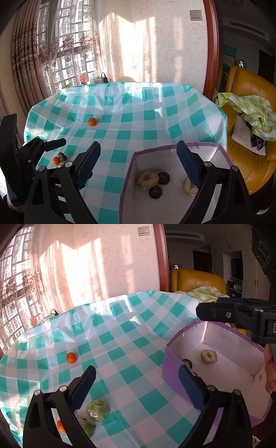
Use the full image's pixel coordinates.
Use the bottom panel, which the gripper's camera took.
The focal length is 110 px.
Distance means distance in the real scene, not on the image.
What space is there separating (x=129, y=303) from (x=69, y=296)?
25.87 inches

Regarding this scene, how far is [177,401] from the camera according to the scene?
0.217 m

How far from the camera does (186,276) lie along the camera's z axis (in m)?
1.082

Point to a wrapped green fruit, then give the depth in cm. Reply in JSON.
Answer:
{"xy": [97, 409], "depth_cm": 18.8}

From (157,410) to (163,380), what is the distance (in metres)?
0.091

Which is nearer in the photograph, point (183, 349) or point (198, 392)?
point (198, 392)

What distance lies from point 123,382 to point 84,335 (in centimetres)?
30.9

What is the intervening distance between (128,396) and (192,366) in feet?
0.702

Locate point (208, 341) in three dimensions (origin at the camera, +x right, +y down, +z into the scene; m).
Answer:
(0.280, 0.017, 0.352)

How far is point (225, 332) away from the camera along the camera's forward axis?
10.92 inches

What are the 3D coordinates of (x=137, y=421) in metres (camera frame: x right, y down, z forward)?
(0.000, 0.193, 0.186)

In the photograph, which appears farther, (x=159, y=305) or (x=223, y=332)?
(x=159, y=305)

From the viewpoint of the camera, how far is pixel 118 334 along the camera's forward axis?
1.542 feet

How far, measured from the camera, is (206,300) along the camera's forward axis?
0.879 metres

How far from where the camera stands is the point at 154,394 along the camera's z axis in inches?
9.60

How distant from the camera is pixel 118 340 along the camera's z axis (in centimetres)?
44.9

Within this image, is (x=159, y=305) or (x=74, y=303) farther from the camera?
(x=74, y=303)

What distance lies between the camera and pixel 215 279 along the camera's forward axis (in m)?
0.958

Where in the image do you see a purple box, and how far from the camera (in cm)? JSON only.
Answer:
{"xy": [170, 362], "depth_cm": 21.9}
